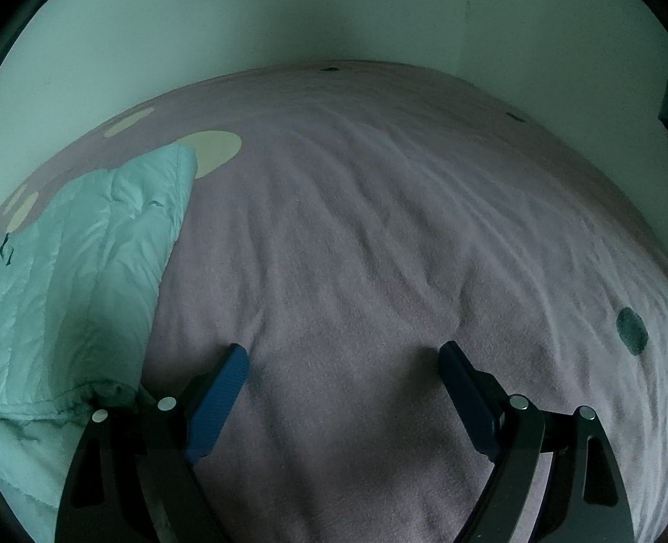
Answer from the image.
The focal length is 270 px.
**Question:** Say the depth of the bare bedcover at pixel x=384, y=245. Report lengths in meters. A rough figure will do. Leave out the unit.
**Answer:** 0.15

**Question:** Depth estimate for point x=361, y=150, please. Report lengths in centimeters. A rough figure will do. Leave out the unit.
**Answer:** 21

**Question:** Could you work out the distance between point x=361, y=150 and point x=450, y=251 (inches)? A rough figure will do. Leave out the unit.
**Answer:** 5

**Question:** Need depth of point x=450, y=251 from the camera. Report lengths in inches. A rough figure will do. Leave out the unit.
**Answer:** 6

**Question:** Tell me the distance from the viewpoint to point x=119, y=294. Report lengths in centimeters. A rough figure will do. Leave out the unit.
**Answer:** 9

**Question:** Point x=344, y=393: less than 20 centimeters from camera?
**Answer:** yes

